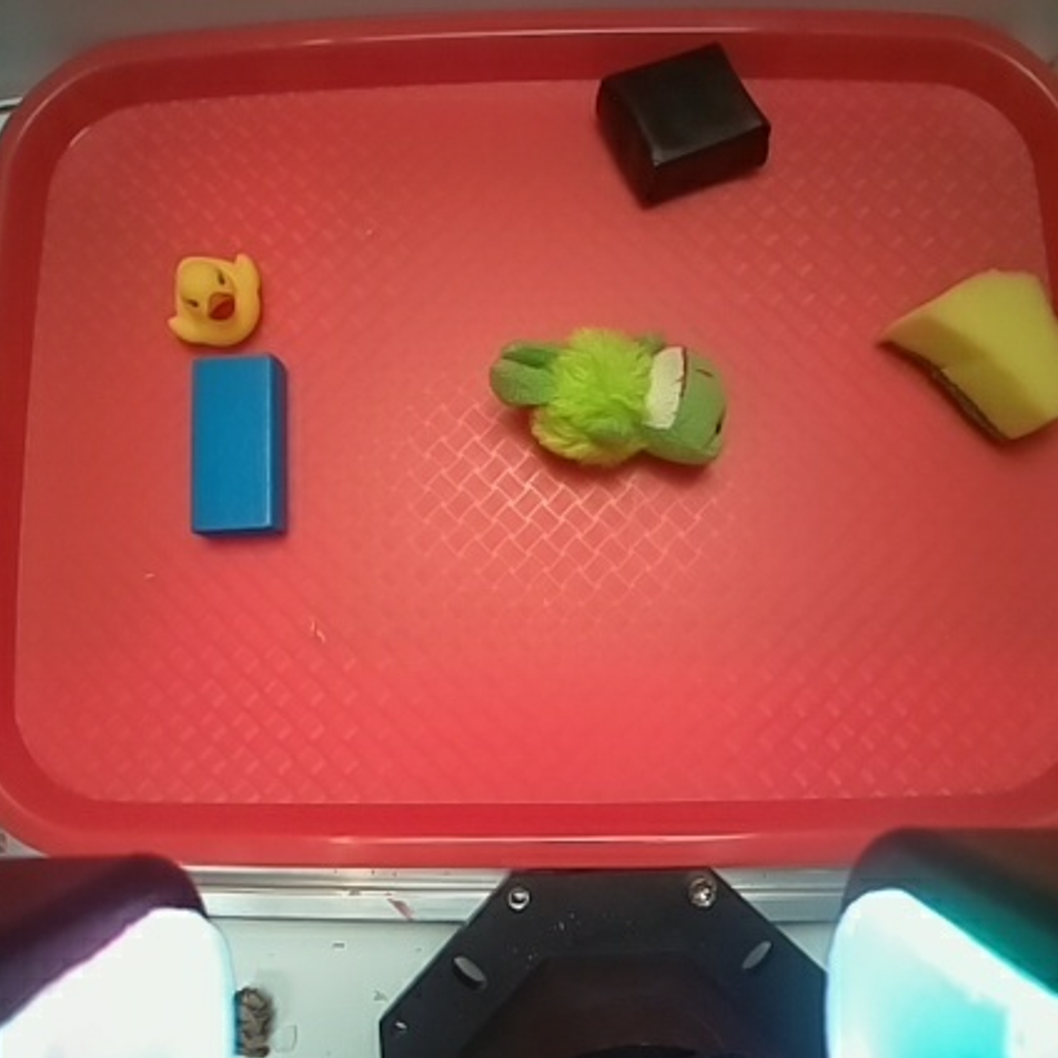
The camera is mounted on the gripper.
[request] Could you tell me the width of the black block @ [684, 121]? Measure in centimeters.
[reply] 5.1 centimeters
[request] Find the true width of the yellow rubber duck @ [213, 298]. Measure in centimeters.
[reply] 2.9 centimeters
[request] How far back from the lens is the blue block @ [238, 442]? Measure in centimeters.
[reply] 28.5 centimeters
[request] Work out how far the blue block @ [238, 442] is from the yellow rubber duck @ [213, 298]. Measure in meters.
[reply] 0.051 meters
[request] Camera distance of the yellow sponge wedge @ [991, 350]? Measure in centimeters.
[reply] 25.5 centimeters
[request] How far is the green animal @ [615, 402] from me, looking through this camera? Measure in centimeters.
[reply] 25.6 centimeters
